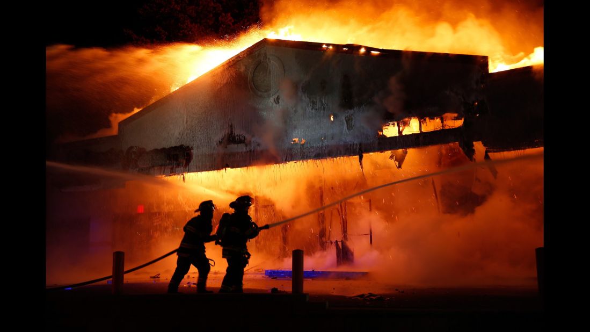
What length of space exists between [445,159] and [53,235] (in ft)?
48.4

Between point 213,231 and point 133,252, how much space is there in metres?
3.20

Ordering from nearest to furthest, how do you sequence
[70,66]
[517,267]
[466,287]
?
[466,287] < [517,267] < [70,66]

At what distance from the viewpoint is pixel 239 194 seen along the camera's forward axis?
1884 centimetres

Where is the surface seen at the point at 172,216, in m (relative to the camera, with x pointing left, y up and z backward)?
(4.43, -1.81, -19.86)

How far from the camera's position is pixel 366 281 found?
13.8 meters

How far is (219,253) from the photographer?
1914 centimetres

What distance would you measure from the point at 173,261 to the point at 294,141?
7.09 m

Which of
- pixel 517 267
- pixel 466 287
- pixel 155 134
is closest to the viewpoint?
pixel 466 287

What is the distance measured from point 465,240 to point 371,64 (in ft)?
18.3

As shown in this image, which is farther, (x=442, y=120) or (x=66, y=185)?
(x=66, y=185)

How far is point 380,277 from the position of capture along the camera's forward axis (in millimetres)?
14406

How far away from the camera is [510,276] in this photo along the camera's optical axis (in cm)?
1405

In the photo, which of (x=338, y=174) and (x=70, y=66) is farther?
(x=70, y=66)

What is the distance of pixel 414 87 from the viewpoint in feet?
45.9

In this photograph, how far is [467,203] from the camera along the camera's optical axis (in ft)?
51.1

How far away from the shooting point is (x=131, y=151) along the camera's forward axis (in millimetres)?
18078

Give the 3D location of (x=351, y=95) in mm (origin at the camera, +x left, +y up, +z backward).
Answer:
(-1513, 1880, -14781)

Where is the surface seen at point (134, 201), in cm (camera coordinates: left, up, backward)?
(586, -128, -2012)

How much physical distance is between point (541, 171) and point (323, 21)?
10.1 metres

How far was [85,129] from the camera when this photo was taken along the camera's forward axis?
2452 centimetres

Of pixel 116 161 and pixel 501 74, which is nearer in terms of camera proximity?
pixel 501 74

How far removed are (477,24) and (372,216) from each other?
7886 millimetres
